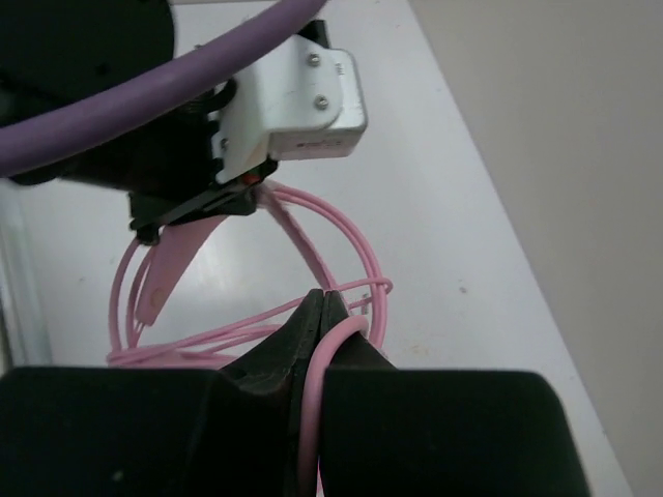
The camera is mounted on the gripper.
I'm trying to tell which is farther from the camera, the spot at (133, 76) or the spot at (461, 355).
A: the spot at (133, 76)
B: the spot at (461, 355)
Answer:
B: the spot at (461, 355)
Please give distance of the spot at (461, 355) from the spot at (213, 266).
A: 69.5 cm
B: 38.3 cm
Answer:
B: 38.3 cm
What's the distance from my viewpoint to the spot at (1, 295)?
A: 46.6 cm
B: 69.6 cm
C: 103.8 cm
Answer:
A: 46.6 cm
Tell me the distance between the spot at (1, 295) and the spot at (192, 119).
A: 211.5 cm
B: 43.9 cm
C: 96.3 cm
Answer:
B: 43.9 cm
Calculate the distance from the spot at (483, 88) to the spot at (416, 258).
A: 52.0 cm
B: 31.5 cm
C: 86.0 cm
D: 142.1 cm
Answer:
B: 31.5 cm
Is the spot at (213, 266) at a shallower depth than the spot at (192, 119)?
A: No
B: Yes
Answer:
A: No
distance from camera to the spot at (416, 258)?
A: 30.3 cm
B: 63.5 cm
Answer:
B: 63.5 cm
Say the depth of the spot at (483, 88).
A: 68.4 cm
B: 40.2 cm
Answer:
A: 68.4 cm
